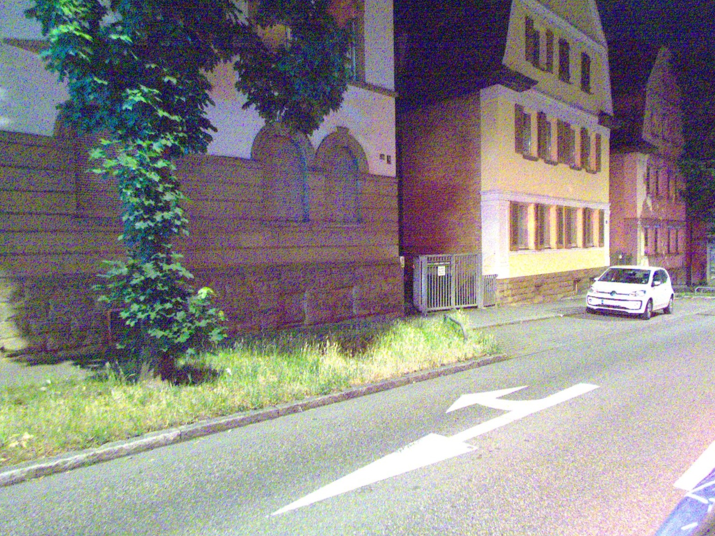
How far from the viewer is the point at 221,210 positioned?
8.23 metres

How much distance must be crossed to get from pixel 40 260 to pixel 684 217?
1316 inches

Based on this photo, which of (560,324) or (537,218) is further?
(537,218)

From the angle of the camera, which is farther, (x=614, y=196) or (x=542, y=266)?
(x=614, y=196)

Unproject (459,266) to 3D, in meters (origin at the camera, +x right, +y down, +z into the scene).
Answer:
(3.41, -0.04, 16.12)

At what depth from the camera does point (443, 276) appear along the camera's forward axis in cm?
1302

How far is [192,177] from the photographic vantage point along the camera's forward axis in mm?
7830

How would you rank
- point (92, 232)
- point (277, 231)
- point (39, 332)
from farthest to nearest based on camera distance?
point (277, 231)
point (92, 232)
point (39, 332)

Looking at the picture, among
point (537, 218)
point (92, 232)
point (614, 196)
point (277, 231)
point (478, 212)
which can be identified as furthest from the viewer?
point (614, 196)

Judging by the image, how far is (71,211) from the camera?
6.55m

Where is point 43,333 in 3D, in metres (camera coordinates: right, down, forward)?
(-4.41, 0.89, 6.31)

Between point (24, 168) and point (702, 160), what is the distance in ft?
90.3

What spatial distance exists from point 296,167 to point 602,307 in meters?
10.2

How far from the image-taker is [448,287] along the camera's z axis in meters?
13.2

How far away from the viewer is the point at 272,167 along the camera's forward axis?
30.0 feet

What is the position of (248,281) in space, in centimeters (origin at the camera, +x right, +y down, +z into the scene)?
(-203, 25, 858)

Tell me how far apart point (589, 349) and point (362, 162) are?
229 inches

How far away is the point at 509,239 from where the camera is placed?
1534 cm

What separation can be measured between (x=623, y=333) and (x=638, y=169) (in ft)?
55.3

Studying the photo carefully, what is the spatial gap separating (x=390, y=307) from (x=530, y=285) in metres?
7.11

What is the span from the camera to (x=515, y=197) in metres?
15.5

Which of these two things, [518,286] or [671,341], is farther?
[518,286]

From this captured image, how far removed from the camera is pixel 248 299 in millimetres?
8578
